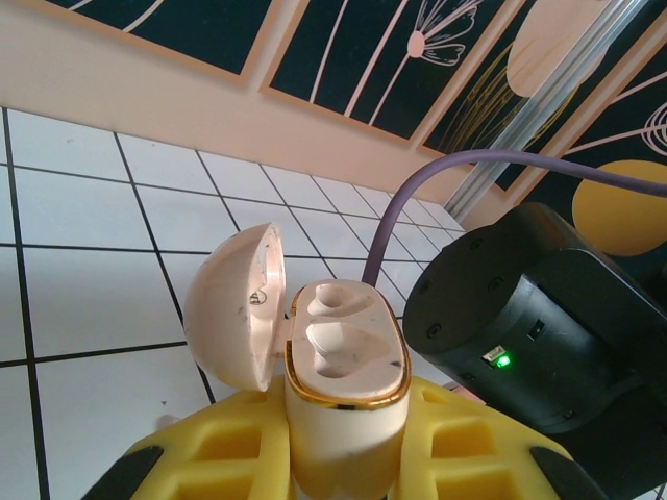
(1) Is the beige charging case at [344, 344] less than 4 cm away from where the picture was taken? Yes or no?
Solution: no
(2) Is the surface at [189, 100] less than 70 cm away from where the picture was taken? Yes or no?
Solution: yes
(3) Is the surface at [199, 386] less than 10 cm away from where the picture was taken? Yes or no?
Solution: no
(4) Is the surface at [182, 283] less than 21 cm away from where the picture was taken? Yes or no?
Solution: no
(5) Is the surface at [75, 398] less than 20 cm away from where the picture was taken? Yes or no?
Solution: no
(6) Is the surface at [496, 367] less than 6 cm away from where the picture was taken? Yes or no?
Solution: no
